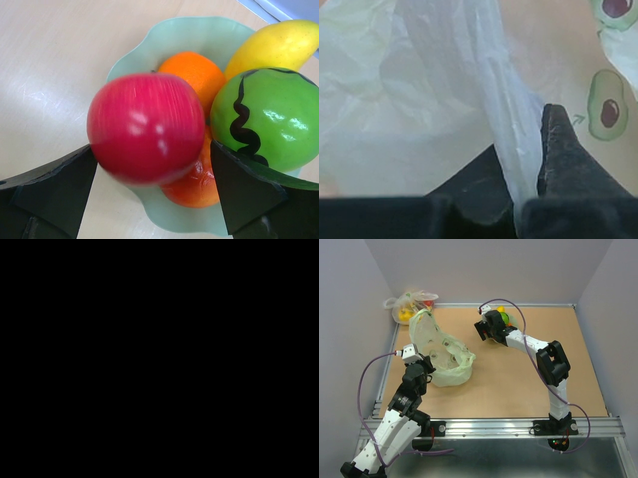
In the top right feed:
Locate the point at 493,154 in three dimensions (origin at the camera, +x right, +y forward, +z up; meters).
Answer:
(0.004, 0.103, -0.007)

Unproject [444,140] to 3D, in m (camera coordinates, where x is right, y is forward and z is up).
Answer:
(-0.017, 0.257, -0.010)

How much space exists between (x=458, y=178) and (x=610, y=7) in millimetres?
231

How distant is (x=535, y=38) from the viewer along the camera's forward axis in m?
0.337

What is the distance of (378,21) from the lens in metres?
0.270

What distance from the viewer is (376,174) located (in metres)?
0.273

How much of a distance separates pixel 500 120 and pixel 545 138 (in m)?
0.016

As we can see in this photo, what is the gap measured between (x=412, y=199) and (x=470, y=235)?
1.1cm

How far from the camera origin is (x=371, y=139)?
27.0 cm

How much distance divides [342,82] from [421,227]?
245mm

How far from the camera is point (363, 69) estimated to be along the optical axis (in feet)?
0.888

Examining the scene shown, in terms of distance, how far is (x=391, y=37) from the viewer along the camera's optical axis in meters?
0.258

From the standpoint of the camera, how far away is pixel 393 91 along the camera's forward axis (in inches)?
10.26

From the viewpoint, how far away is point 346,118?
10.69 inches

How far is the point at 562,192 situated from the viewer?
3.16 inches

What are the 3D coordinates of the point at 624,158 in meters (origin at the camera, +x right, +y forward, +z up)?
(0.099, 0.317, -0.027)
